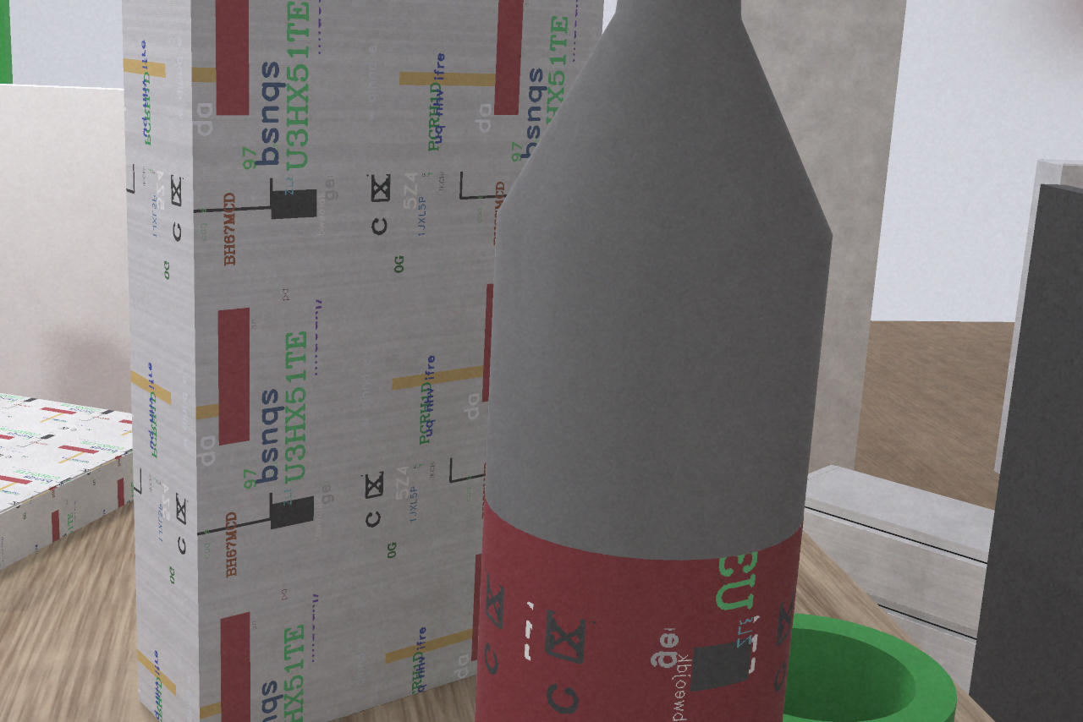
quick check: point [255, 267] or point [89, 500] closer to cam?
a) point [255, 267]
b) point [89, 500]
a) point [255, 267]
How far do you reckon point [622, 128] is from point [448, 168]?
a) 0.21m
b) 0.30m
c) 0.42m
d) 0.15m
a) 0.21m
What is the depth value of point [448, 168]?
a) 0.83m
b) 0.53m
b) 0.53m
